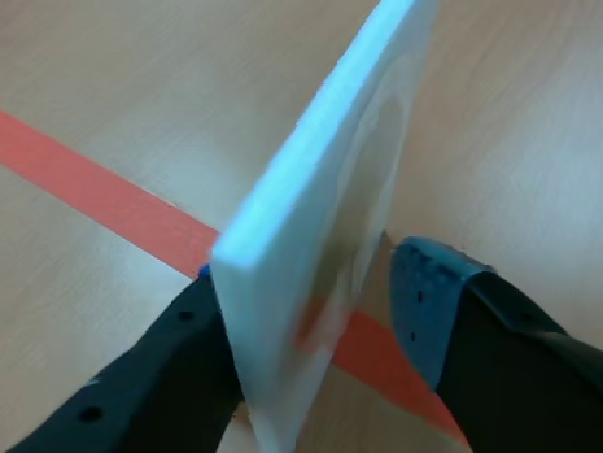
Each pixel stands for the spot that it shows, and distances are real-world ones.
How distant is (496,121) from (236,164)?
101mm

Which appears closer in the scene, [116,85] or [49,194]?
[49,194]

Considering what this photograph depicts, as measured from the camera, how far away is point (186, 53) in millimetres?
215

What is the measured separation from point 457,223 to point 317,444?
3.39 inches

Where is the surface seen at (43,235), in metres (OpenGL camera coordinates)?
(-0.086, -0.003, -0.169)

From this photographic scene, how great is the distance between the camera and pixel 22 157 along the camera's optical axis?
186 mm

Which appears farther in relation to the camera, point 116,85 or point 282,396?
point 116,85

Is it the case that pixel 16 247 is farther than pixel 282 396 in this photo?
Yes

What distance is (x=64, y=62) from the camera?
0.211 meters

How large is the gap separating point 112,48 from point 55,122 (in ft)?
0.143

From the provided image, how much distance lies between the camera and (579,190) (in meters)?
0.183

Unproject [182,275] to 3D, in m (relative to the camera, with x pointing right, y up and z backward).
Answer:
(-0.038, -0.016, -0.163)

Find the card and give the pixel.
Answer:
[335,204]

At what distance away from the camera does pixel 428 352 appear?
0.127 meters

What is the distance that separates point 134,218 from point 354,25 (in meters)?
0.129

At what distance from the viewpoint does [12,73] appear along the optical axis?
20.8 centimetres

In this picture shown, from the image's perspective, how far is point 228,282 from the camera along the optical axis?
75mm

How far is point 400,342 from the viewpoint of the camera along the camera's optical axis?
143 mm
